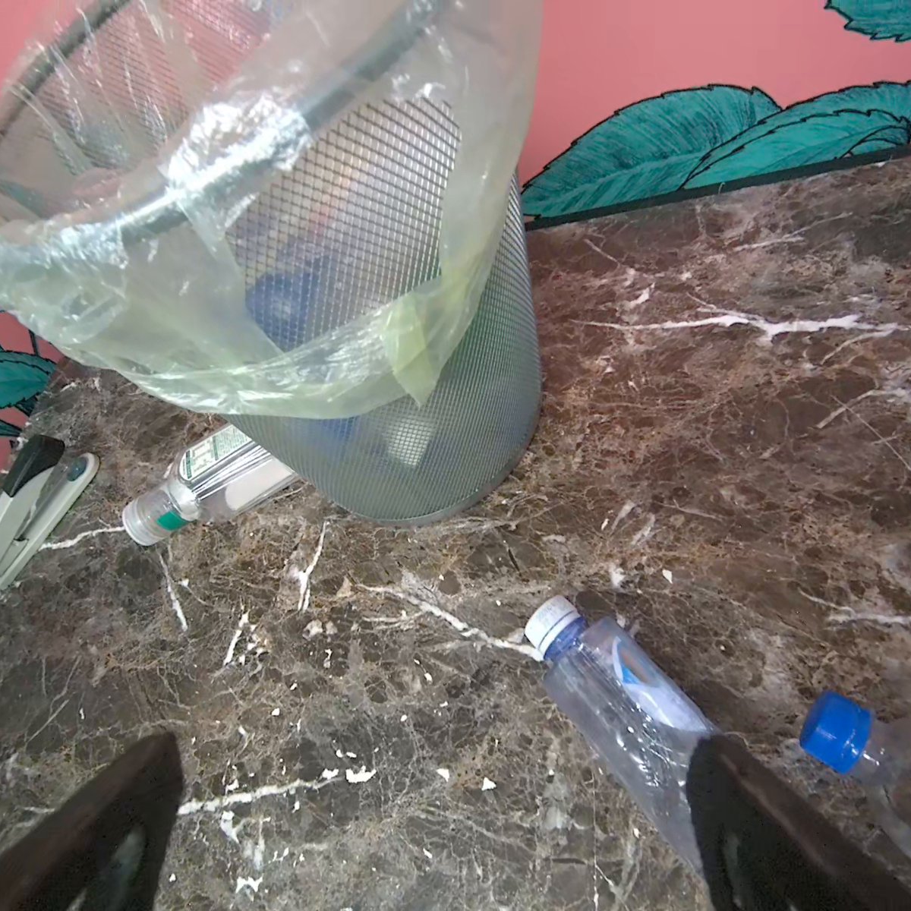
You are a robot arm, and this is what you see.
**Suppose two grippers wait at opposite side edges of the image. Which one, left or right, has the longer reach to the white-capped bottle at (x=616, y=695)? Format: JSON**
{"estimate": "left"}

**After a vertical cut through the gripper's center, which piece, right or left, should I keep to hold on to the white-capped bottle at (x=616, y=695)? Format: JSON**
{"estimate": "right"}

